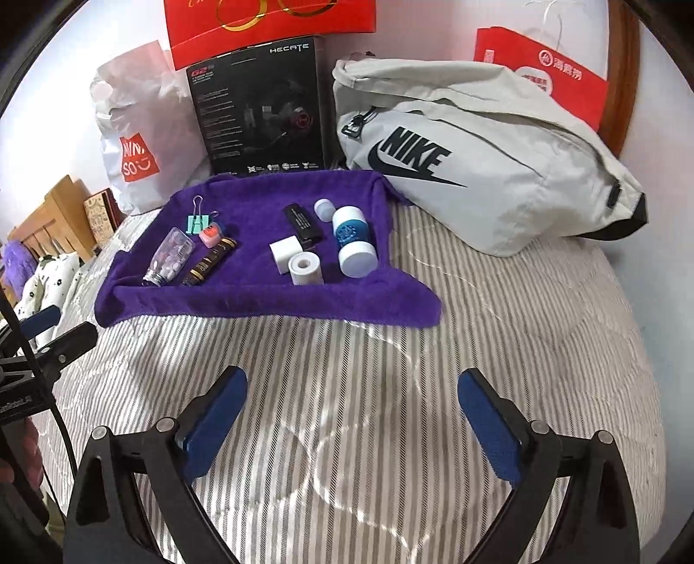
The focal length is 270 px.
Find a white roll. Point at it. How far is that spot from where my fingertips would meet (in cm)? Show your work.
Where the fingertips would meet: pixel (355, 367), depth ≈ 12.9 cm
White roll: pixel (304, 265), depth ≈ 24.4 cm
Ahead = object depth − fingertip depth = 24.4 − 12.9 = 11.5 cm
Right of the fingertips ≈ -4.6 cm
Down from the fingertips ≈ -6.4 cm
Straight-line distance = √(ahead² + right² + down²) = √(11.5² + (-4.6)² + (-6.4)²) = 13.9 cm
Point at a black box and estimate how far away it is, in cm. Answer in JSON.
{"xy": [263, 100], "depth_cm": 30.3}
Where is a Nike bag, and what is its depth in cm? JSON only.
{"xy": [468, 139], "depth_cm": 22.3}
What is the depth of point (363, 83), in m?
0.252
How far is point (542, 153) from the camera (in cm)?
17.5
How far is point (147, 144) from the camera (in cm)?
26.6
